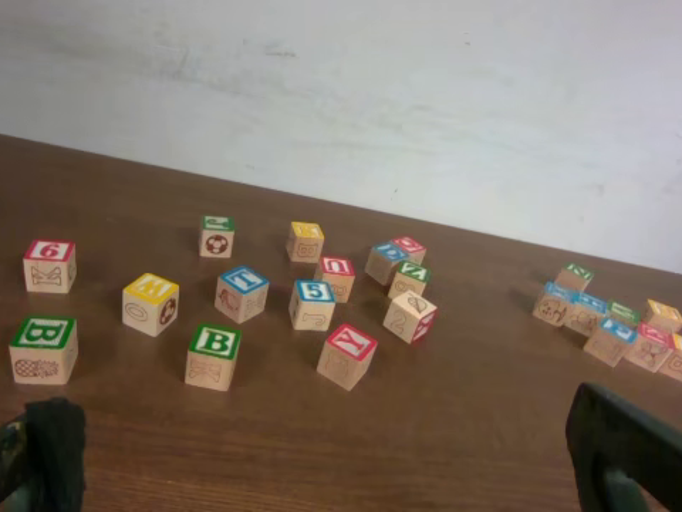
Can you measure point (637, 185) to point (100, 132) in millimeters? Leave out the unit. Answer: 714
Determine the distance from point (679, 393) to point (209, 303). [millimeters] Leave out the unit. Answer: 438
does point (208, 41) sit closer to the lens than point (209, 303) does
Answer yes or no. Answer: No.
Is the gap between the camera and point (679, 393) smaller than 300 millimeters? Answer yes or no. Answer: No.
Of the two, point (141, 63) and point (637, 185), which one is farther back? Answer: point (637, 185)
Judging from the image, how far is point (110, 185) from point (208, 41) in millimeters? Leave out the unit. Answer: 203
